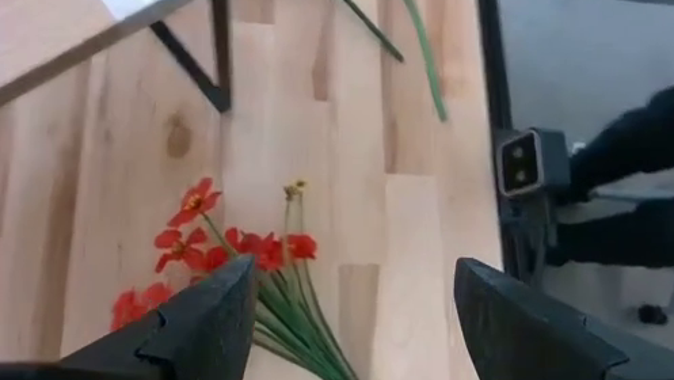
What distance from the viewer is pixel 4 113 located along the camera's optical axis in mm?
293

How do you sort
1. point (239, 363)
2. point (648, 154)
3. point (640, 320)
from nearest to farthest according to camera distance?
point (239, 363), point (648, 154), point (640, 320)

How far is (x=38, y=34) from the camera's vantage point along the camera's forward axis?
0.167 m

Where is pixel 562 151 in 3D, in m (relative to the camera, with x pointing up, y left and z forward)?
(0.028, -0.163, 0.323)

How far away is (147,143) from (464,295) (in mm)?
271

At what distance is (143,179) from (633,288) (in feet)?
4.942

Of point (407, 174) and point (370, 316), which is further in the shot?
point (407, 174)

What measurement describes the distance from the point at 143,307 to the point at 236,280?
0.197 meters

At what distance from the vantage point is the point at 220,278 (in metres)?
0.088

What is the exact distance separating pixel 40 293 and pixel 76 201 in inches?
2.50

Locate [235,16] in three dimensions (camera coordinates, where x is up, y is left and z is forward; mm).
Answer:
(137, 81, 349)

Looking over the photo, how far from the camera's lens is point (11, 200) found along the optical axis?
281mm

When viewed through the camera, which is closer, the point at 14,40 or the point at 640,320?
the point at 14,40

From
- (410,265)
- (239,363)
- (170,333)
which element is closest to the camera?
(170,333)

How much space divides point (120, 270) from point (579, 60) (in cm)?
166.2

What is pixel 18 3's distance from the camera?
0.168 metres

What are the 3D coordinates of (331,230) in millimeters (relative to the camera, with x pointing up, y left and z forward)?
(-30, 4, 326)

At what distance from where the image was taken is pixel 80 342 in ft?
0.890

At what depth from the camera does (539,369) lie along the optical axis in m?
0.075

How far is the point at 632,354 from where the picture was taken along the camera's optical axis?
6.2 cm

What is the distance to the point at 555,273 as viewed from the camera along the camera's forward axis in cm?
130.9

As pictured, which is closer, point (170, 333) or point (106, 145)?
point (170, 333)

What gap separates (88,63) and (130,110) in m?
0.047
